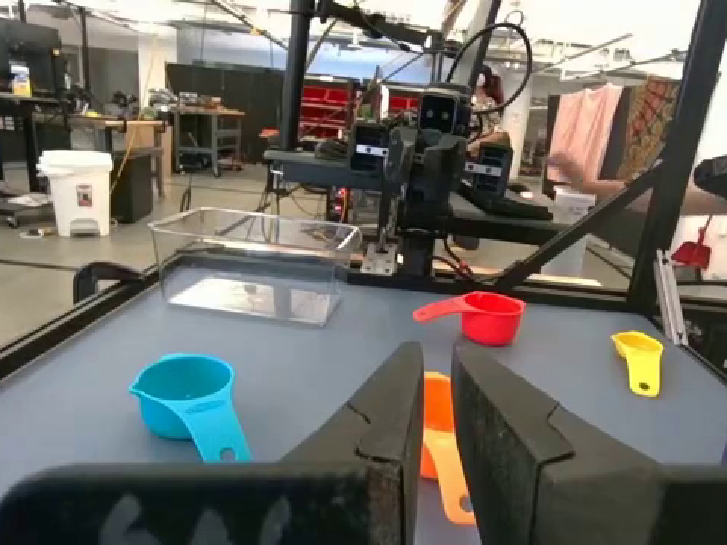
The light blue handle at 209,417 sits 28.4 cm from the gripper's fingertips.
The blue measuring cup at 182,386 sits 36.0 cm from the gripper's fingertips.
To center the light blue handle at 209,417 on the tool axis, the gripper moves 14.0 cm to the left and 15.4 cm down.
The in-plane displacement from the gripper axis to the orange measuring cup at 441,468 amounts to 2.2 cm to the right and 18.5 cm down.
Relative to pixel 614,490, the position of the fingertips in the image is higher.
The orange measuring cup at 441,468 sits 25.7 cm from the gripper's fingertips.
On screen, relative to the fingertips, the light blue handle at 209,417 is lower.
